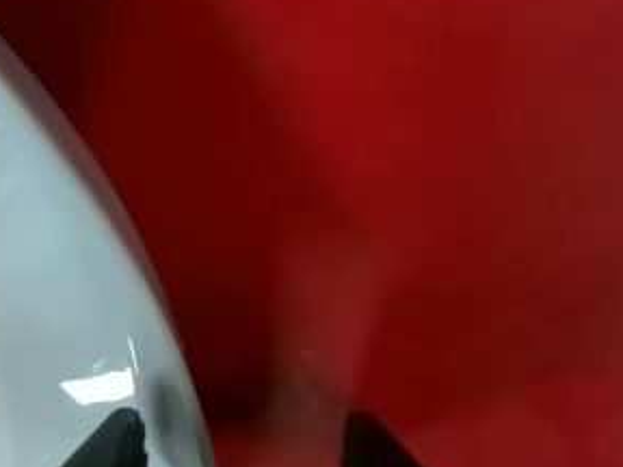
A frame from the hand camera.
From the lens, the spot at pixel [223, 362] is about 10.2 centimeters away.
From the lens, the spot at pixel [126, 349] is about 9.3 centimeters away.
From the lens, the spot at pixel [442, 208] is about 8.9 centimeters away.
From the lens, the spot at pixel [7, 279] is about 9.1 centimeters away.
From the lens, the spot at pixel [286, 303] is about 9.7 centimeters away.
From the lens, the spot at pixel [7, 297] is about 9.3 centimeters away.
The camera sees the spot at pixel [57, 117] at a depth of 8.3 centimeters.
